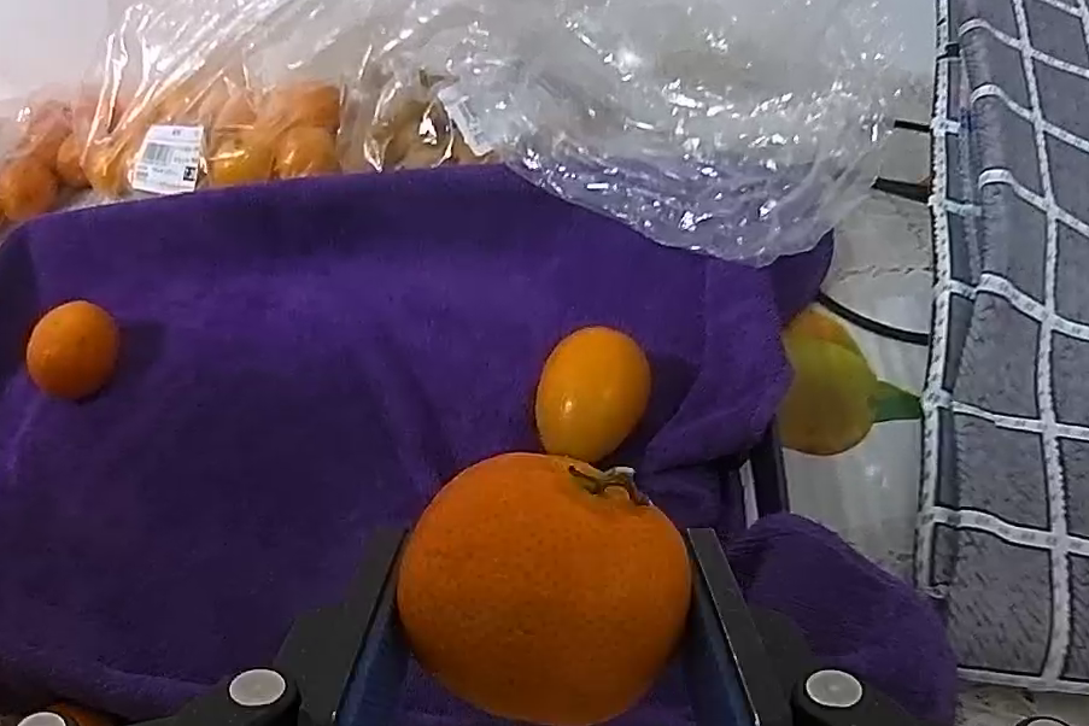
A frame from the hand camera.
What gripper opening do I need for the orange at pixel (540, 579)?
1.5 in

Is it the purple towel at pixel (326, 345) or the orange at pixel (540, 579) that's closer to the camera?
the orange

